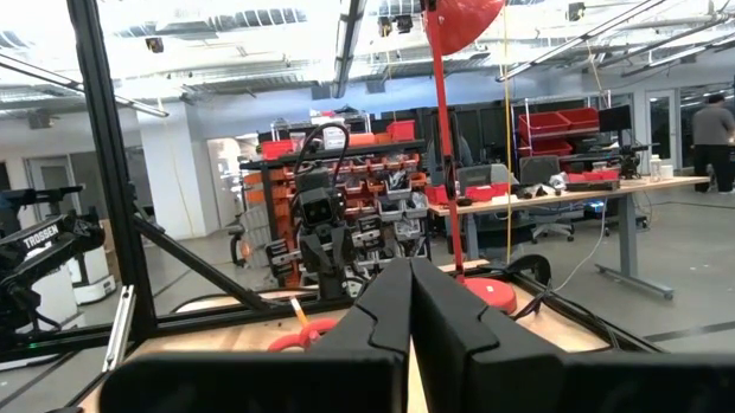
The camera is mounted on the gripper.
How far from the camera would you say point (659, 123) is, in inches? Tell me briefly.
From where the picture was taken, point (659, 123) is about 200.5 in away.
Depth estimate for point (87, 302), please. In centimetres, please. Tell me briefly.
In this image, the depth of point (87, 302) is roughly 357.2 cm.
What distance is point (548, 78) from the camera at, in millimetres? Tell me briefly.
The z-distance from the camera to point (548, 78) is 5197 mm.
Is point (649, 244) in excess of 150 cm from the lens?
Yes
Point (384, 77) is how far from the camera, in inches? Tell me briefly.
Looking through the camera, point (384, 77) is about 203.4 in away.
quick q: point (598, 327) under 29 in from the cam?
Yes
